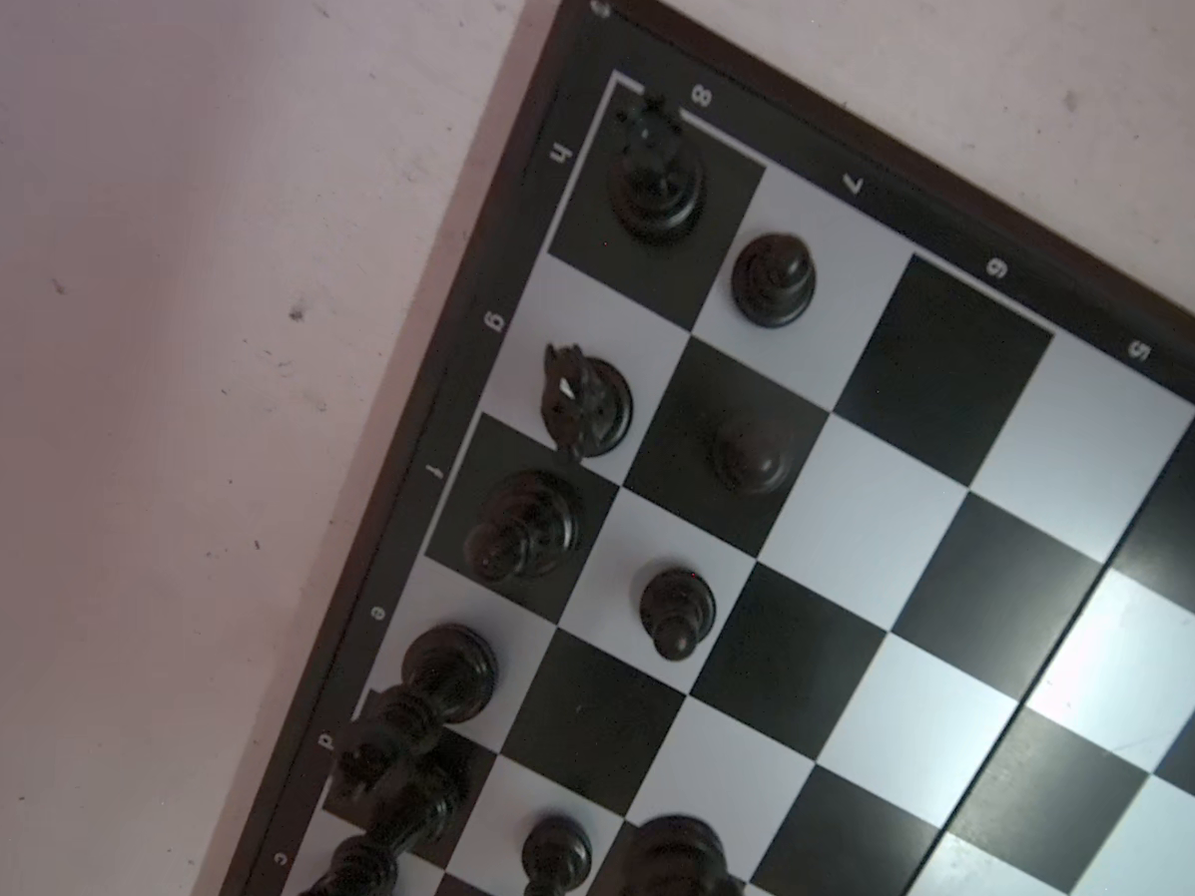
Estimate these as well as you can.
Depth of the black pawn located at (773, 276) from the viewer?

about 11.8 cm

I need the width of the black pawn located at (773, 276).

about 1.6 cm

